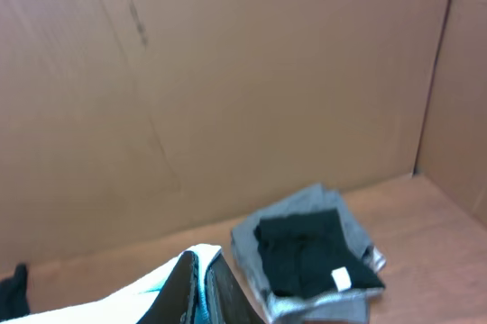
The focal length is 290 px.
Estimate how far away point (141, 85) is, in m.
0.615
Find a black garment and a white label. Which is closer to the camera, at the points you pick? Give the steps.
Black garment: pixel (303, 248), depth ≈ 60.9 cm
White label: pixel (341, 275), depth ≈ 55.0 cm
Depths: 55.0 < 60.9
Closer: white label
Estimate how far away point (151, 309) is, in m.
0.059
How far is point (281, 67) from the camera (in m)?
0.624
